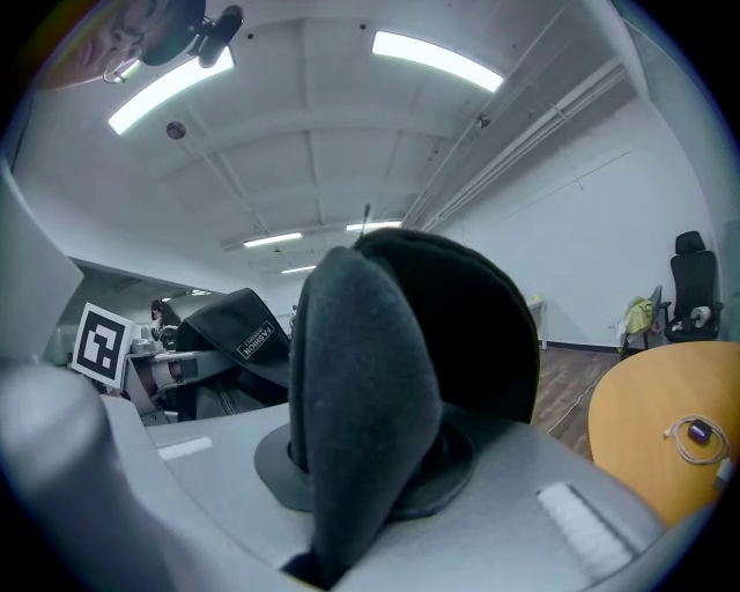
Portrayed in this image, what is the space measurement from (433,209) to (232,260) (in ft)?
20.517

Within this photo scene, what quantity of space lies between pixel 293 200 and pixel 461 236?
385.5 centimetres

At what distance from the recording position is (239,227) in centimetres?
363.4

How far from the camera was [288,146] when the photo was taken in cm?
212.4

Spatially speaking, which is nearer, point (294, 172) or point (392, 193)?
point (294, 172)

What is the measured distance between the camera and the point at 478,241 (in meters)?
3.122

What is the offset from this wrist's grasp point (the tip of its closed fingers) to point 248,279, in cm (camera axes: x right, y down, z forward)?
(-433.4, -68.5, 541.9)

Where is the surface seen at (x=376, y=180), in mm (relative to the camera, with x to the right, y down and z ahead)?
(159, -2519, 3385)

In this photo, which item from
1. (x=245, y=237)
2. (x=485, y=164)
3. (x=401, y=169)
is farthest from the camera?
(x=245, y=237)

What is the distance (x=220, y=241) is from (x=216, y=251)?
0.508 metres

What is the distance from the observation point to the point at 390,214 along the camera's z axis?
4.682 m

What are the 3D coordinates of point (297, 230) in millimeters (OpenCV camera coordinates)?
(-1965, -1826, 4451)

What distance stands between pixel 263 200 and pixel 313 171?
131.4 cm

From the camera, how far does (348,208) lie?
162.20 inches

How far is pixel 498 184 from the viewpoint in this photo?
231.8 centimetres

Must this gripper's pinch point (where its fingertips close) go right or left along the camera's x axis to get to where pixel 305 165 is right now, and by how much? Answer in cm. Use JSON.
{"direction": "left", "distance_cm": 113.4}

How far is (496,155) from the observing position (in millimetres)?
2020

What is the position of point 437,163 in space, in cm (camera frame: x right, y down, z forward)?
(142.5, -277.3, 297.6)

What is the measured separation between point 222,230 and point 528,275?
650.7 centimetres

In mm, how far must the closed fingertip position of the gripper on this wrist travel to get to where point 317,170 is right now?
3717

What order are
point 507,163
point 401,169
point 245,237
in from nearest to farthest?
point 507,163, point 401,169, point 245,237

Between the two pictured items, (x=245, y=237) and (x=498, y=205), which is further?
(x=245, y=237)

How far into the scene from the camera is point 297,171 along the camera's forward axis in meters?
2.698

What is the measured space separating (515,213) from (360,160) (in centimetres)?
285.9

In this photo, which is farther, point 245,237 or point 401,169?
point 245,237

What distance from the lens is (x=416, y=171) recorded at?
10.648 feet
